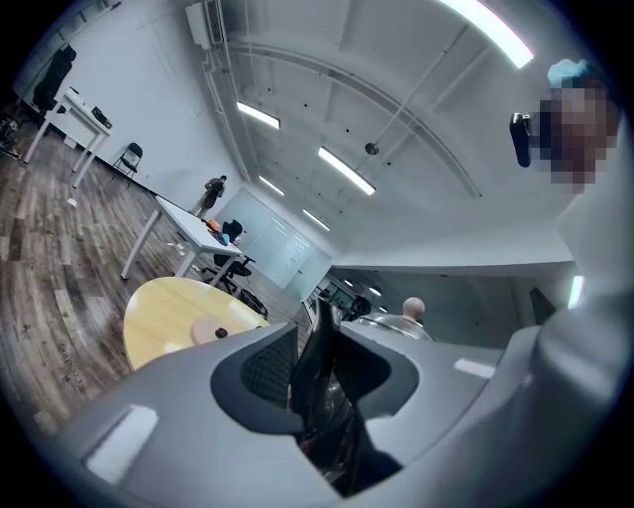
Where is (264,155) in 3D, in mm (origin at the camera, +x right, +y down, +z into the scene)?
(-2041, -3895, 5273)

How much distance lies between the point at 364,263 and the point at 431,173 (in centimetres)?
276.6

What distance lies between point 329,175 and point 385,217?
211.1 cm

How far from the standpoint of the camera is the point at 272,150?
15.374ft

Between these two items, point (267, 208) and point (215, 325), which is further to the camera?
point (267, 208)

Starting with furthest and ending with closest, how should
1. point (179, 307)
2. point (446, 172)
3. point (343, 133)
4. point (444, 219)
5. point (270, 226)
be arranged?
1. point (270, 226)
2. point (343, 133)
3. point (444, 219)
4. point (446, 172)
5. point (179, 307)

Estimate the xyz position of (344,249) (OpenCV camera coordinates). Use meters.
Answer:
(1.190, -0.085, 6.124)

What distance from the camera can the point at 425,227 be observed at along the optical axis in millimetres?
2642

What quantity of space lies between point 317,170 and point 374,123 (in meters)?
2.558

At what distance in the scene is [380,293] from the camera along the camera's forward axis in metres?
5.759

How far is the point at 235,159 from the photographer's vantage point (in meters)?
4.591

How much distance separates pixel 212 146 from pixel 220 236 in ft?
13.781

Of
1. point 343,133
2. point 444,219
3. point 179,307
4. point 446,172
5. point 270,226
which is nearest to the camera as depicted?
point 179,307

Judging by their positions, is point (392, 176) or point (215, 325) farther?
point (392, 176)

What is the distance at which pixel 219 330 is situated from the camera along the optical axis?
34.7 centimetres

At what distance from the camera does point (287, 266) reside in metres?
5.825

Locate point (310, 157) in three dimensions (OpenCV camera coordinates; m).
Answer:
(-0.147, -2.791, 3.997)

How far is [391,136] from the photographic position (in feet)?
6.718

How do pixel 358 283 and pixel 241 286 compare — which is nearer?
pixel 241 286

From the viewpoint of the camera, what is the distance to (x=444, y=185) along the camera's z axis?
206.4 centimetres

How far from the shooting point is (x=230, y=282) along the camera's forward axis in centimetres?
237.5

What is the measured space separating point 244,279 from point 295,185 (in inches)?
171.68

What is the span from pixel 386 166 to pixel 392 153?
14.20 inches
